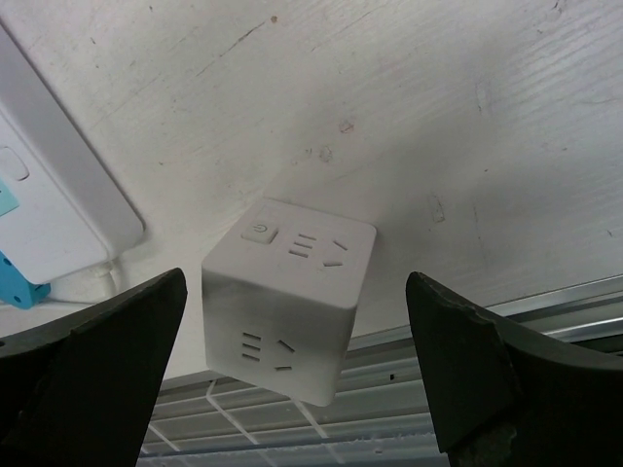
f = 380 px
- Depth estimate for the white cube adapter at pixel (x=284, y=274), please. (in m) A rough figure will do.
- 0.14 meters
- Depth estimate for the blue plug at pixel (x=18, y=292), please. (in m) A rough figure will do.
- 0.26 meters
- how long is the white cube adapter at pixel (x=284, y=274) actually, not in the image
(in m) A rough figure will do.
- 0.08 meters
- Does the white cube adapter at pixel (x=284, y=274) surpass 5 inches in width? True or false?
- false
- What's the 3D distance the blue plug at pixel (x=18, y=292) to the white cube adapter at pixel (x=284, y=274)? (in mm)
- 228 millimeters
